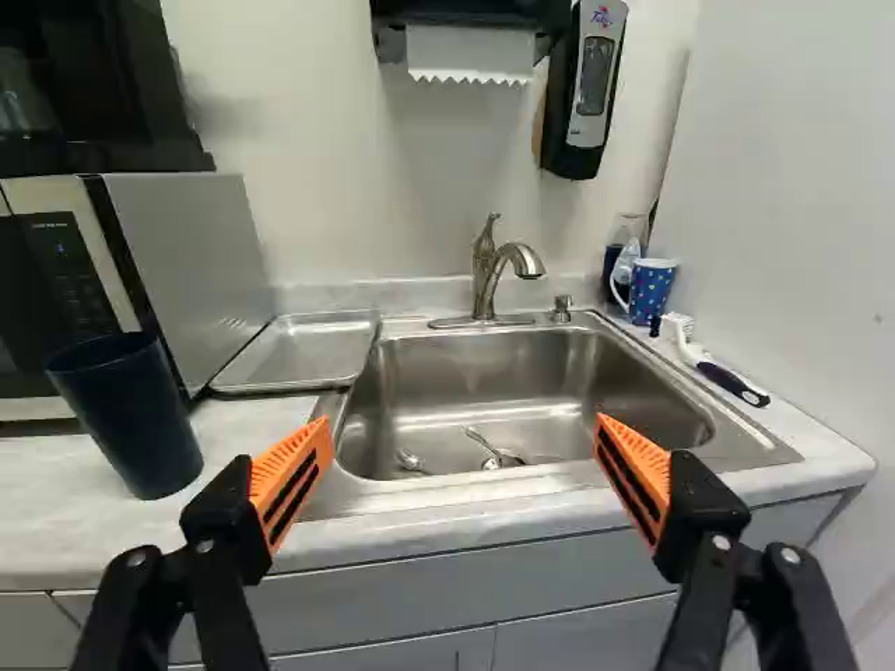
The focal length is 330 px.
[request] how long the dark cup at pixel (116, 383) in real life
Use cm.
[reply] 18 cm
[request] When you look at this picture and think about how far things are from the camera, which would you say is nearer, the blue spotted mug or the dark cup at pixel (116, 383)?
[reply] the dark cup
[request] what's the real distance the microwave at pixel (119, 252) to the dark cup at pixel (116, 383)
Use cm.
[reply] 17 cm
